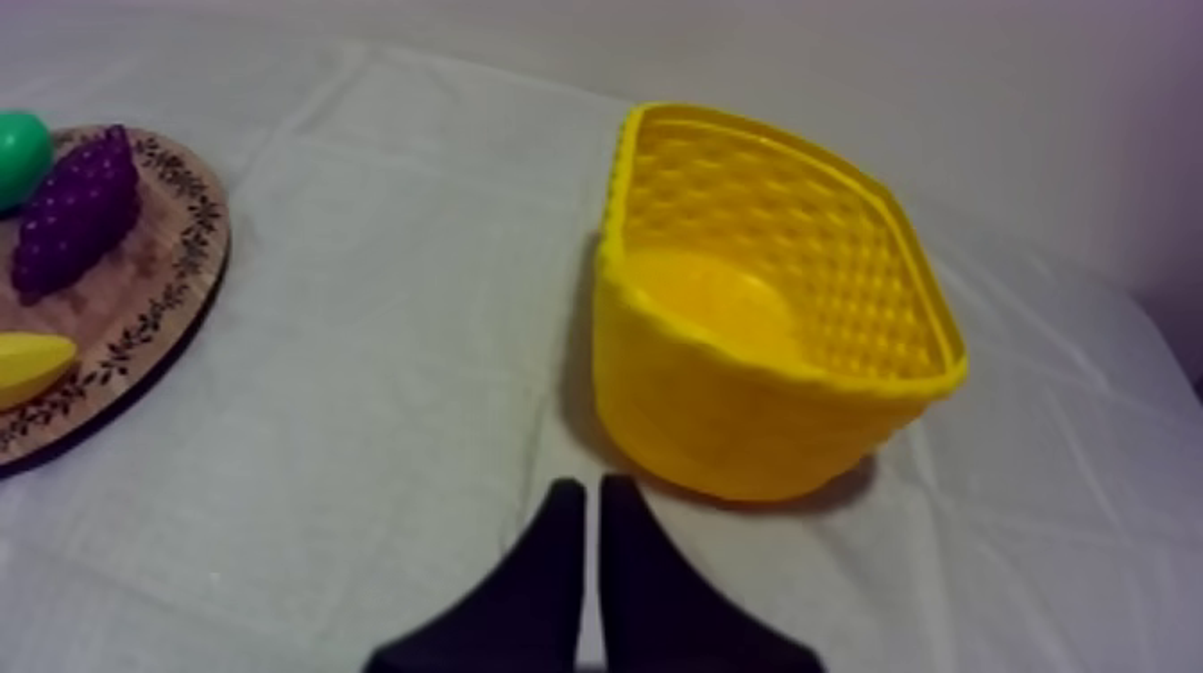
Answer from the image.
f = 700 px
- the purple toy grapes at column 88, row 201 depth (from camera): 30.0 cm
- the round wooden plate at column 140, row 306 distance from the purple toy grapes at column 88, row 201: 7.4 cm
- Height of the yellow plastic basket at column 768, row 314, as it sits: 10.5 cm
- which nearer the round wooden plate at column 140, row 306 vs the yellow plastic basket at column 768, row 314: the round wooden plate
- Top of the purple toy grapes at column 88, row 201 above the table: 5.0 cm
